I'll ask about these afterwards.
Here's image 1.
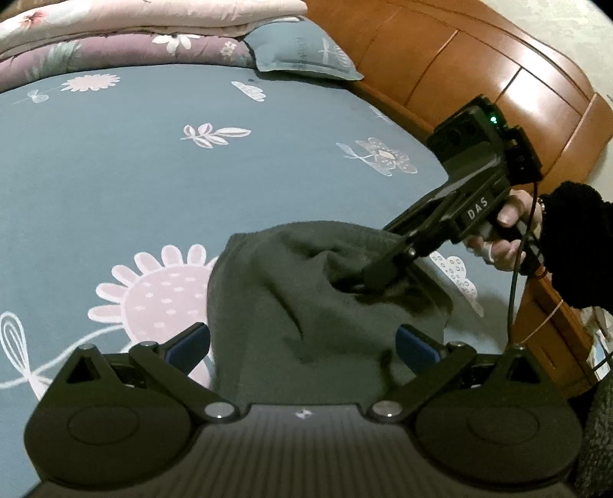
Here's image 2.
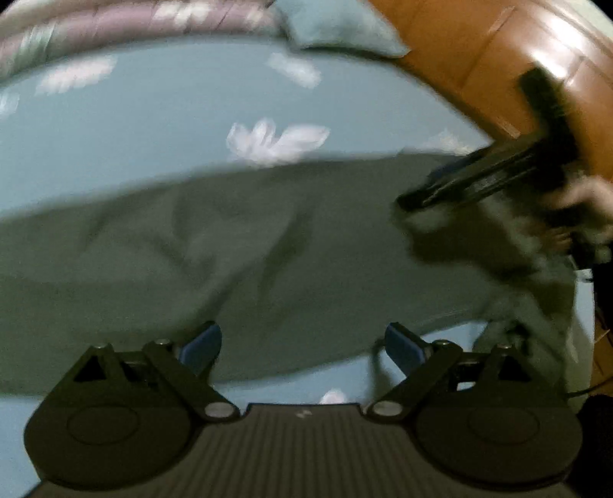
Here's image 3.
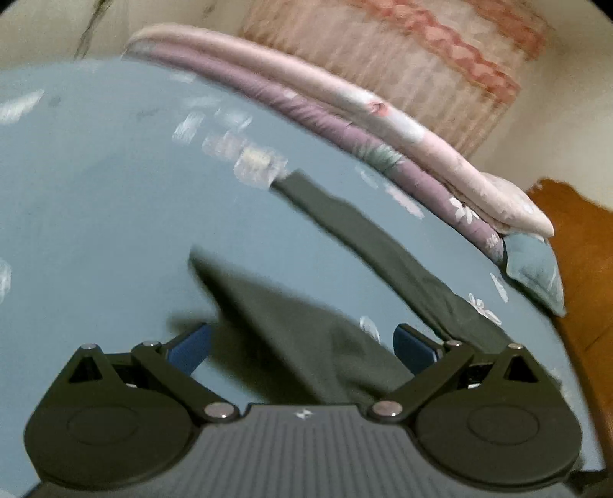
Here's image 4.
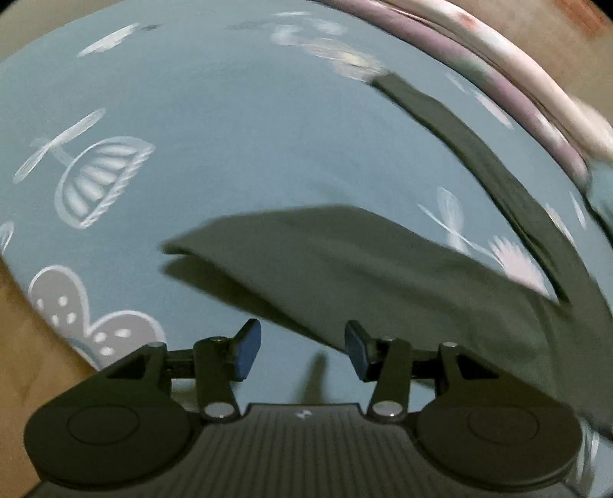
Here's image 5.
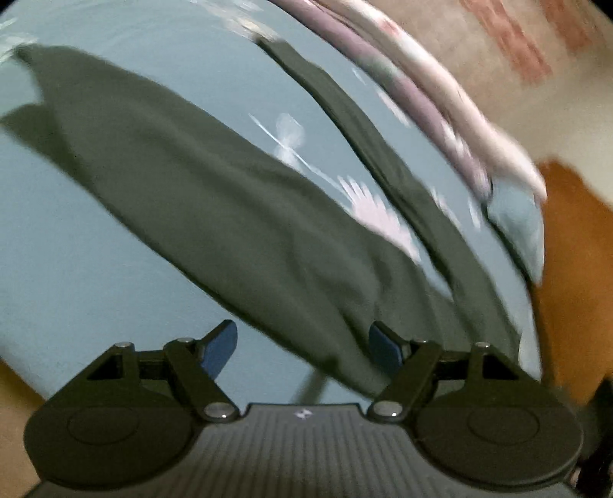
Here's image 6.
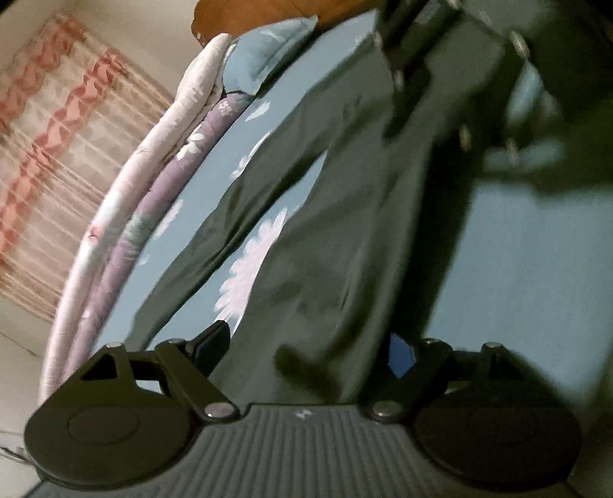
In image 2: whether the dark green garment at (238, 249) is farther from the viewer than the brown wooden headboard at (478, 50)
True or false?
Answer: False
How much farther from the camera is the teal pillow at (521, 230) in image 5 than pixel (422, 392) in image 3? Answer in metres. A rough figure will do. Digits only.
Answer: 0.75
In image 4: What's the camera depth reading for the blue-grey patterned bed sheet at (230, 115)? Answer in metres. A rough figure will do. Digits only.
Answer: 0.26
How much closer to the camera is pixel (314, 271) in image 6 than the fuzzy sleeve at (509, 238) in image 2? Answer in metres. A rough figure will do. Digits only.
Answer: 0.08
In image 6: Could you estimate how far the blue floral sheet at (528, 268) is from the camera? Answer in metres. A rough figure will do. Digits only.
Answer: 0.11
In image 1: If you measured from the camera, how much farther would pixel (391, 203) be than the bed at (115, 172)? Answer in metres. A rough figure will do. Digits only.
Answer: 0.19
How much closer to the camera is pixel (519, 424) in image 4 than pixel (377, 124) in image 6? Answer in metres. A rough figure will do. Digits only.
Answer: 0.21
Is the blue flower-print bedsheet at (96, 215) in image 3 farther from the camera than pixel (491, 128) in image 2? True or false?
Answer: False
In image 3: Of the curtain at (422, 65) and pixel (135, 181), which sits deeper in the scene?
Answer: curtain at (422, 65)
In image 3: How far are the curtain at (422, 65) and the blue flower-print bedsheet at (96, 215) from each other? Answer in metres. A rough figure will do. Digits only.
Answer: 2.40
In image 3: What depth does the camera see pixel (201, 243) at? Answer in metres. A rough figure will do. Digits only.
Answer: 0.25
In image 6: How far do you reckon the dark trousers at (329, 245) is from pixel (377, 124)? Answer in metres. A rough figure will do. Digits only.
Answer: 0.14
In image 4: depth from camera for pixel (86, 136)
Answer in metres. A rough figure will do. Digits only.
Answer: 0.20
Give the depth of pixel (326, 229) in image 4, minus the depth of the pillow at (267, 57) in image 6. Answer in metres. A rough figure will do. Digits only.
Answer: -0.56
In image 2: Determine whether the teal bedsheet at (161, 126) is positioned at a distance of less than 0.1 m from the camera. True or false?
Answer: False
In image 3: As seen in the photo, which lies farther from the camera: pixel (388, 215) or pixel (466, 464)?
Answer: pixel (388, 215)
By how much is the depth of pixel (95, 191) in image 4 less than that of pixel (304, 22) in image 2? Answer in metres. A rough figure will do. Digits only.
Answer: 0.34
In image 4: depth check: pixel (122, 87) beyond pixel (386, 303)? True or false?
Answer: True
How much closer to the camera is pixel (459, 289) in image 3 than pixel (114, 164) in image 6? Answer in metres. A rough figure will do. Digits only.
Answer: 1.35
